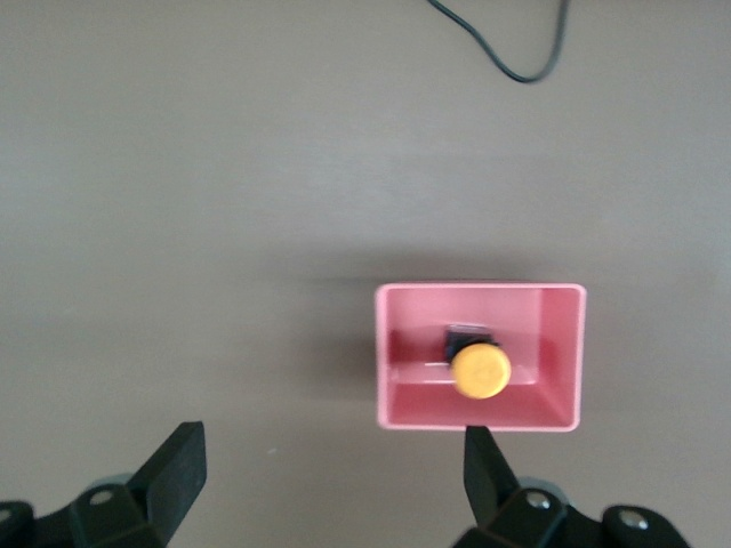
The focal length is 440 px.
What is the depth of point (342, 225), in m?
0.38
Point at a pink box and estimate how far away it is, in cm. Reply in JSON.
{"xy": [533, 320], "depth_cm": 37.9}
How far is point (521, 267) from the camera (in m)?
0.38
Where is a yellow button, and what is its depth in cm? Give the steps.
Pixel: (481, 365)
Endpoints: (452, 371), (509, 371)
Apparent span = 509 - 452 = 57 px
Physical span ≈ 3.9 cm
Depth = focal length × physical span / apparent span = 440 × 3.9 / 57 = 30.1 cm
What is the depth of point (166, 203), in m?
0.39
